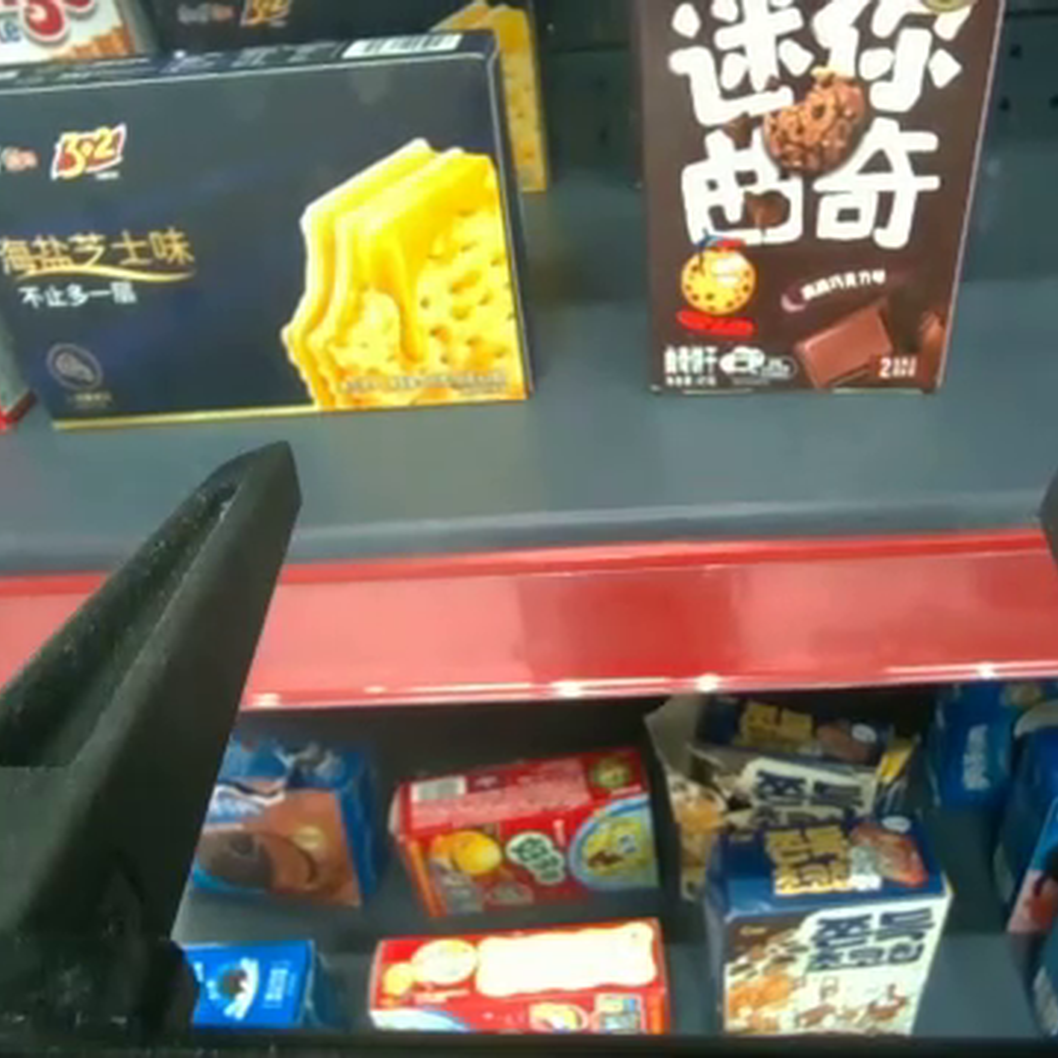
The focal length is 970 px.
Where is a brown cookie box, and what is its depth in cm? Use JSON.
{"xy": [812, 192], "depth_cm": 26.9}
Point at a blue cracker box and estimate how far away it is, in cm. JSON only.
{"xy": [227, 239], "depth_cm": 27.9}
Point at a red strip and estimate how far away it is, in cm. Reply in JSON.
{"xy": [624, 615], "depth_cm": 26.3}
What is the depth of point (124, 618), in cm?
9.5
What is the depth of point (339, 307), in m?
0.29
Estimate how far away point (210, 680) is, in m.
0.10
